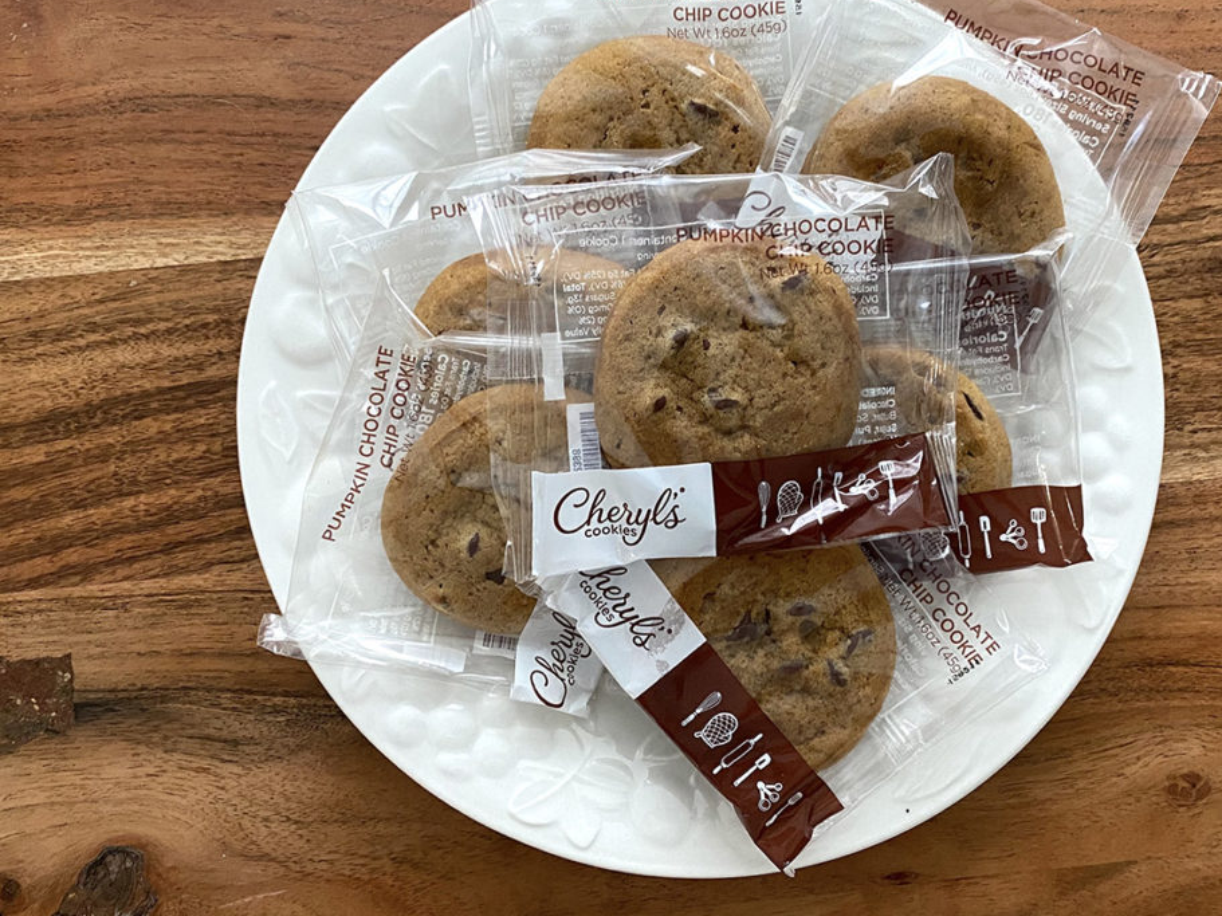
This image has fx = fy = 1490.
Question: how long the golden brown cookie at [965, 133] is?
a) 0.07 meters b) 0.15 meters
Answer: a

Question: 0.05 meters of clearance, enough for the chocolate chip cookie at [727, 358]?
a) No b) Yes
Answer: a

